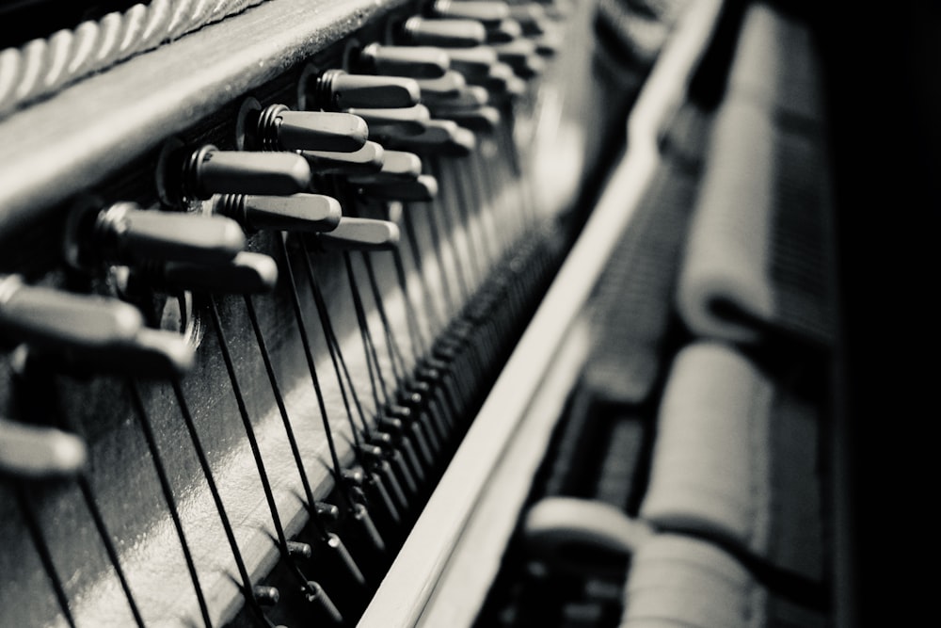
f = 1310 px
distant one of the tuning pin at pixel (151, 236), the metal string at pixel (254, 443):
the metal string
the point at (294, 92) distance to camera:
13.9 in
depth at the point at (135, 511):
12.4 in
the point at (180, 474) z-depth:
13.1 in
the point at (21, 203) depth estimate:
9.2 in
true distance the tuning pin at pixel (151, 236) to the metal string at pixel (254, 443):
3.2 in
